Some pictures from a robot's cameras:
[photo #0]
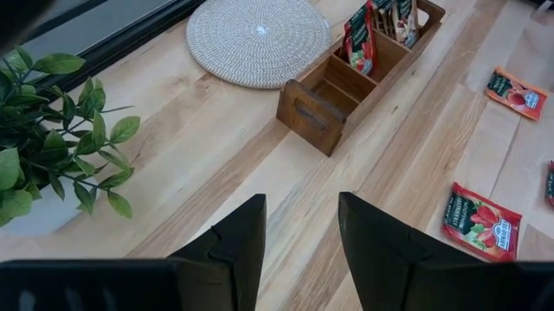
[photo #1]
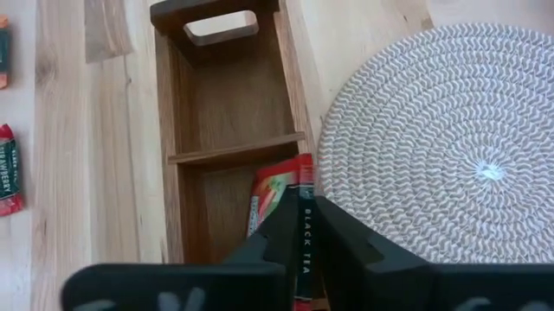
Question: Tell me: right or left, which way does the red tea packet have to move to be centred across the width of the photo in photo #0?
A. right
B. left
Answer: B. left

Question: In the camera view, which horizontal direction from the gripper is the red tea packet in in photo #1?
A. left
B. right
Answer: A. left

